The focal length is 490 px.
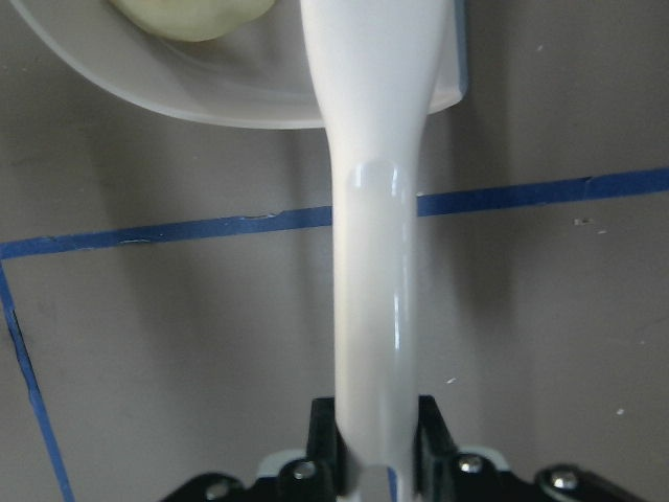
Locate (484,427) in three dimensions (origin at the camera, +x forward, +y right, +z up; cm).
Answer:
(24.9, 7.6, -9.0)

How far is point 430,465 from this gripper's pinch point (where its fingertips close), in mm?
35

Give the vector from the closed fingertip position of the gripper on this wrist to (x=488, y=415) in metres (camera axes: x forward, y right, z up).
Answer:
(0.086, 0.066, -0.025)

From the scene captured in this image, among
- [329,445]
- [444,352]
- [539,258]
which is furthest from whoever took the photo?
[444,352]

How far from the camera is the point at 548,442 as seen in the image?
243 mm

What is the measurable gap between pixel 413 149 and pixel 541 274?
0.124 m

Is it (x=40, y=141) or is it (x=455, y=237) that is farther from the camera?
(x=40, y=141)

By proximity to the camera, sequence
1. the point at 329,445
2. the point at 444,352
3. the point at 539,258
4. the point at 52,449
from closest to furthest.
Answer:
the point at 329,445
the point at 539,258
the point at 444,352
the point at 52,449

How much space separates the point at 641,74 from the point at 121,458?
35.8cm

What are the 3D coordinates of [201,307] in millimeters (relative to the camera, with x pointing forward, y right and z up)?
(272, -75, -31)

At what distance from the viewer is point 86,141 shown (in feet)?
0.859

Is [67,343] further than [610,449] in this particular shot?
Yes

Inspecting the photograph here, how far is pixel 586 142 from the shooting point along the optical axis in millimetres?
203

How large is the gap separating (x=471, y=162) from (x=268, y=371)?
0.156 metres

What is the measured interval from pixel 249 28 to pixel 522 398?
219mm

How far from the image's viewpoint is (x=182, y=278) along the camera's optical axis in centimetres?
27.0

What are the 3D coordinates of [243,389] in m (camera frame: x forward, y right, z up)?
(0.280, -0.054, -0.079)

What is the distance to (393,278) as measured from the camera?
0.129 m

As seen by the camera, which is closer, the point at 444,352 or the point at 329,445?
the point at 329,445

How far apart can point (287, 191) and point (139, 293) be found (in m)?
0.111

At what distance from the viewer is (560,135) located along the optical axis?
20.5cm

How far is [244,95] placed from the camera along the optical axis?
8.91 inches

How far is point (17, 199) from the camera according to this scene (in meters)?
0.284

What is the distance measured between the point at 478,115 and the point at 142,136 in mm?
168

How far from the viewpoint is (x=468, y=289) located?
9.14 inches

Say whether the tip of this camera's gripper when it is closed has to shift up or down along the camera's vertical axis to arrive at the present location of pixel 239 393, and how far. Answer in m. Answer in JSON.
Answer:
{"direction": "down", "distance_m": 0.024}

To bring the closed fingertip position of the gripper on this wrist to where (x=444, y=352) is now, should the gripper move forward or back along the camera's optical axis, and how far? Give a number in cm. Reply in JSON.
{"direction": "forward", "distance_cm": 8.3}
